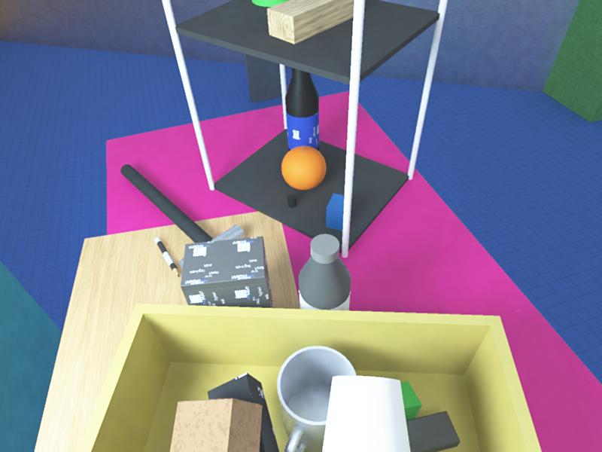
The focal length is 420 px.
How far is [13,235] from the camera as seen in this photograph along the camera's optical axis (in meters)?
1.87

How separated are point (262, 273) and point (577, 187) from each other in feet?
6.62

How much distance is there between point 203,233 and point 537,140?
214.4cm

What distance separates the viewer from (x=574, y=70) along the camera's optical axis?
7.621 ft

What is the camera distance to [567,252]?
1683 millimetres

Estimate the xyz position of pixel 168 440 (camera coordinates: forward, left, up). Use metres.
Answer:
(0.481, 0.152, -0.247)

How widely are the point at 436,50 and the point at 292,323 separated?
0.45 meters

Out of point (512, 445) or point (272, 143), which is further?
point (272, 143)

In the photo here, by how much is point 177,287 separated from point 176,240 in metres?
0.10

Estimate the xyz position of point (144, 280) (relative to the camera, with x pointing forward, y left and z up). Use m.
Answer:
(0.647, 0.243, -0.085)

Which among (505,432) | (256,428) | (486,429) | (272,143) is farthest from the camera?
(272,143)

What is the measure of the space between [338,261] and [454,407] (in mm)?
231

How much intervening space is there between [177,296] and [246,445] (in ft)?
1.03

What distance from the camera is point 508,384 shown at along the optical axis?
394 millimetres

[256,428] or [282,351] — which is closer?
[256,428]

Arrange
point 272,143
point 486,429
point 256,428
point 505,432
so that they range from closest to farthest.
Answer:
point 256,428 < point 505,432 < point 486,429 < point 272,143

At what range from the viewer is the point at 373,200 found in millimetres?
745

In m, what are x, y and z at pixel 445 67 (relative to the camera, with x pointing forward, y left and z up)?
(2.622, -0.910, 0.995)

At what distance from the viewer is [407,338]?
46.7 cm

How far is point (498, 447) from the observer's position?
0.41 m

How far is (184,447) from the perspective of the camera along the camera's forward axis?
1.166ft

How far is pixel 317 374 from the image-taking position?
0.50 m
